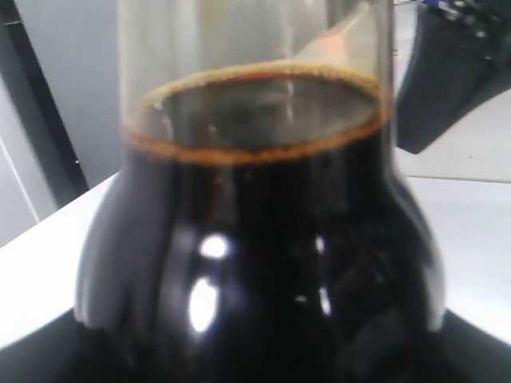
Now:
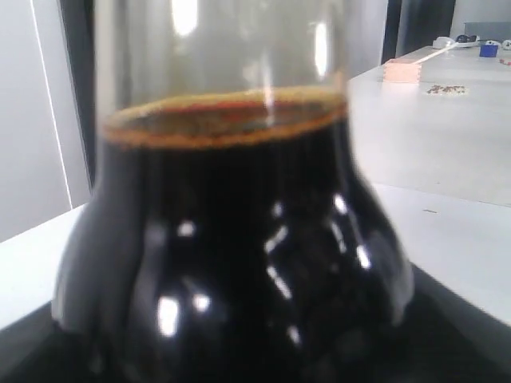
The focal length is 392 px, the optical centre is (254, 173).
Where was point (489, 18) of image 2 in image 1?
out of view
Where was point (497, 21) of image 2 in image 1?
out of view
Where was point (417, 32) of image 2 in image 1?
out of view
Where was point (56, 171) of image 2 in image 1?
[15, 194]
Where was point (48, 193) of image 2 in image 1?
[11, 216]
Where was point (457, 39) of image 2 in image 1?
out of view
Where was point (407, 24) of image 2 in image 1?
out of view
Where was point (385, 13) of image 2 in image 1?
out of view
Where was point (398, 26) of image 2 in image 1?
out of view
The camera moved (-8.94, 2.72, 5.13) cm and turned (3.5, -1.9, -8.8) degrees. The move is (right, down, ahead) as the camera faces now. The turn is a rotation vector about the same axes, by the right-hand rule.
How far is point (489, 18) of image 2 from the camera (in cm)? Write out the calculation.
Match in image 1: out of view, so can't triangulate
Depth by eye ≈ 314.1 cm
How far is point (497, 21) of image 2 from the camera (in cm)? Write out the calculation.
Match in image 1: out of view, so can't triangulate
Depth by eye ≈ 309.1 cm
